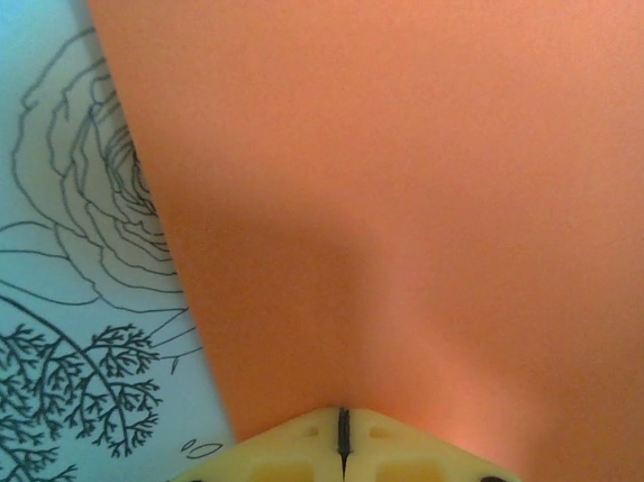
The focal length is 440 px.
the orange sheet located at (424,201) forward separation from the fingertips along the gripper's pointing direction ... 0.9 centimeters
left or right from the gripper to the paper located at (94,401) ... Left
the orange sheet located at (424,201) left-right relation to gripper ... Right
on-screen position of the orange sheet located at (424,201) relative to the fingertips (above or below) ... Above
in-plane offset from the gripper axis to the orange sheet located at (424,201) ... Right: 1.5 centimeters, then up: 4.8 centimeters
